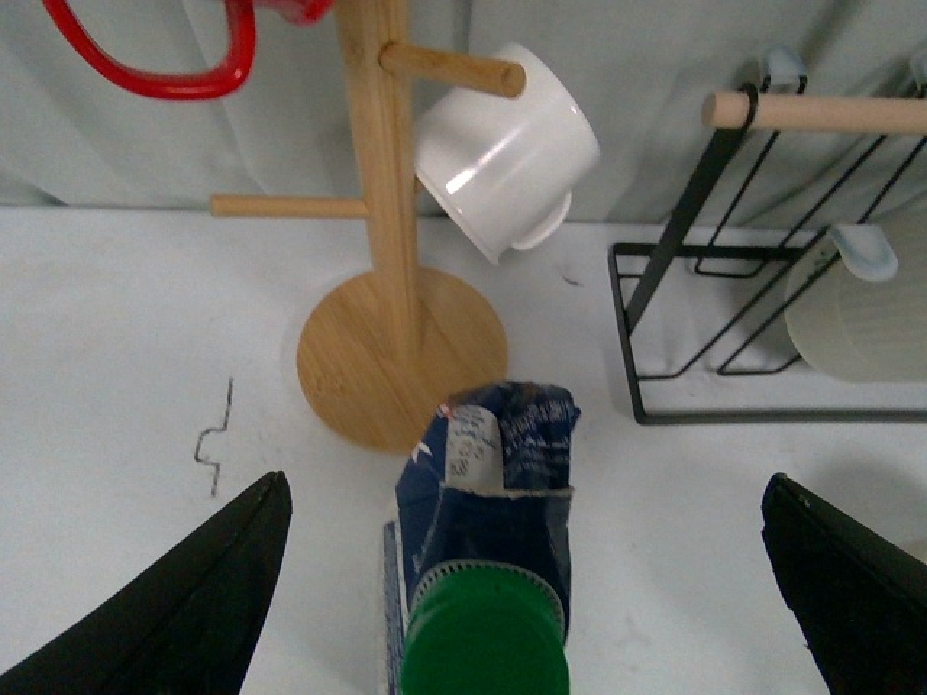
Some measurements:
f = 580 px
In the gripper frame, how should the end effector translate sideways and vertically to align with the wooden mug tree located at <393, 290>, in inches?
1.6 inches left, 1.6 inches down.

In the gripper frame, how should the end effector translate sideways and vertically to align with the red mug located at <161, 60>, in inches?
6.1 inches left, 2.2 inches up.

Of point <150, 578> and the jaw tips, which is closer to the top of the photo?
The jaw tips.

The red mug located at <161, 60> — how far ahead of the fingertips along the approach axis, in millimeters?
237 millimeters.

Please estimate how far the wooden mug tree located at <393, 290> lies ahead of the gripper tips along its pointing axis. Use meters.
0.174 meters.

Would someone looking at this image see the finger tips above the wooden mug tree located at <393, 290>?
No.

